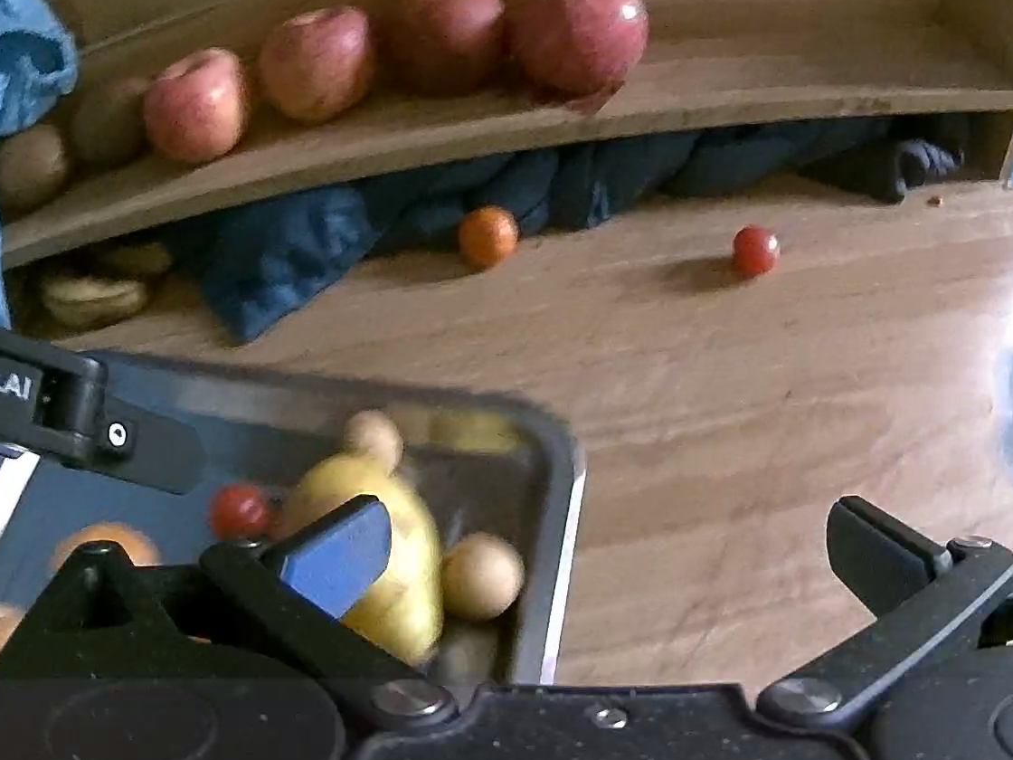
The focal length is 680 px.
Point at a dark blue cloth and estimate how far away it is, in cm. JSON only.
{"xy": [284, 258], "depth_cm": 32.4}
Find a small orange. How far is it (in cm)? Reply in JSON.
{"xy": [487, 237], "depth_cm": 33.6}
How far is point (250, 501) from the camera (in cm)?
23.5
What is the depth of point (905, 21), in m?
0.41
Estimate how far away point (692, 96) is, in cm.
33.4
